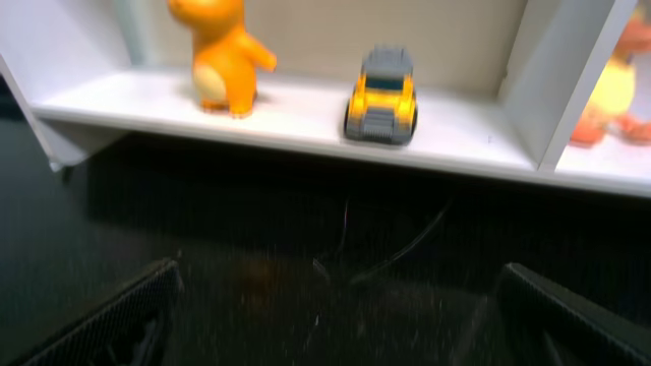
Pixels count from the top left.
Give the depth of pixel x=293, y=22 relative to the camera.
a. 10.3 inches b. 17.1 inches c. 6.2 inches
b.
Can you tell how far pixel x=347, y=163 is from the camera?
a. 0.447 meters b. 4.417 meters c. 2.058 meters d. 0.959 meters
a.
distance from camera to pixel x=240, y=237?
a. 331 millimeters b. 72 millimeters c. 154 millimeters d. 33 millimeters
a.
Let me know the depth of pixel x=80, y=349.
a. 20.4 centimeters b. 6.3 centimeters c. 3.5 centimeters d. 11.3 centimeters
b.
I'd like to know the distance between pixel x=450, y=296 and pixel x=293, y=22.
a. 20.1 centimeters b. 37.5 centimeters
b.
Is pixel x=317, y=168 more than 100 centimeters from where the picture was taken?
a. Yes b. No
b.
